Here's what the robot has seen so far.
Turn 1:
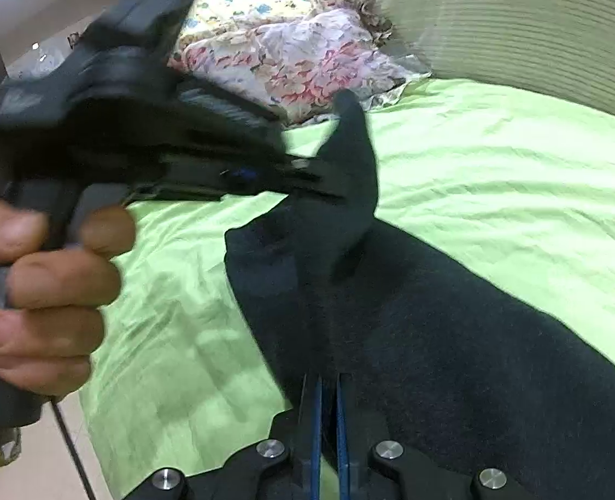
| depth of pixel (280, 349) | 21.4 cm |
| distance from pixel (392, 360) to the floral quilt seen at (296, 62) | 56.9 cm |
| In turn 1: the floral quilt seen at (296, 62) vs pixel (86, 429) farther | the floral quilt seen at (296, 62) |
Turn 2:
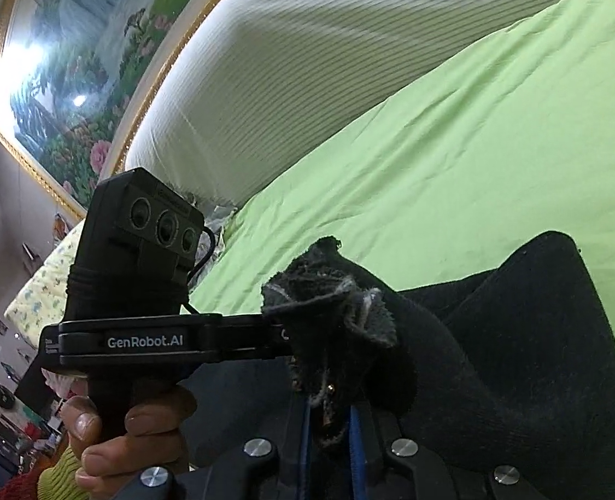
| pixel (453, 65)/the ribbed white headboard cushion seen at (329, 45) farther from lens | the ribbed white headboard cushion seen at (329, 45) |
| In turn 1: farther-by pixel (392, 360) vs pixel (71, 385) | 7.6 cm |
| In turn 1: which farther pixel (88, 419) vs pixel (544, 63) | pixel (544, 63) |
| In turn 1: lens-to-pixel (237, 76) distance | 56.0 cm |
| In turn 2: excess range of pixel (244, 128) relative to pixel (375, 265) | 37.6 cm |
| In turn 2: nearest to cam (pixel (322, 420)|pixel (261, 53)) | pixel (322, 420) |
